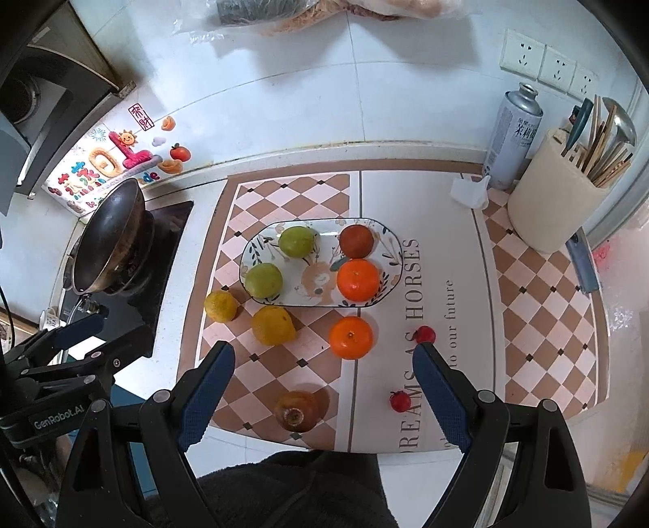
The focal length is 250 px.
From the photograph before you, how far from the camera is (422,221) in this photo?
0.432 m

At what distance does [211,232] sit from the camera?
0.521 m

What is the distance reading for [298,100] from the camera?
390 millimetres

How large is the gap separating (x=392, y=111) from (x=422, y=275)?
1.048 feet

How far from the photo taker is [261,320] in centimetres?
35.4

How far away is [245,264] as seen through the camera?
439 millimetres

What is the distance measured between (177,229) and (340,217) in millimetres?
408

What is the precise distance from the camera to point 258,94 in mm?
375

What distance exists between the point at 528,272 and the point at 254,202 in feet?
1.917

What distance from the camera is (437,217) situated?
42.9 cm

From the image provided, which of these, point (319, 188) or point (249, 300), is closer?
point (249, 300)

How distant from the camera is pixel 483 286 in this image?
14.32 inches

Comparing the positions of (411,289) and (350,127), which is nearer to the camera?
(411,289)

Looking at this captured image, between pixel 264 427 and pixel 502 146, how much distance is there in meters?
0.656

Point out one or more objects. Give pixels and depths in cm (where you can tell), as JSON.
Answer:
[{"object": "cream utensil holder", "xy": [555, 203]}, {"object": "orange", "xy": [357, 279], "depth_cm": 35.3}, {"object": "oval patterned plate", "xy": [388, 247], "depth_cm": 40.6}, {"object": "dark wok", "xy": [110, 237], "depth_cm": 51.0}, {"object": "spray can", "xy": [512, 134], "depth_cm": 29.7}, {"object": "dark red fruit", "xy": [357, 241], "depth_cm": 37.7}]

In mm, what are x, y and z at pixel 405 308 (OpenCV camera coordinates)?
(130, 50, 380)

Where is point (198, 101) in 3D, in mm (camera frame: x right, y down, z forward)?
(-252, -356, 372)
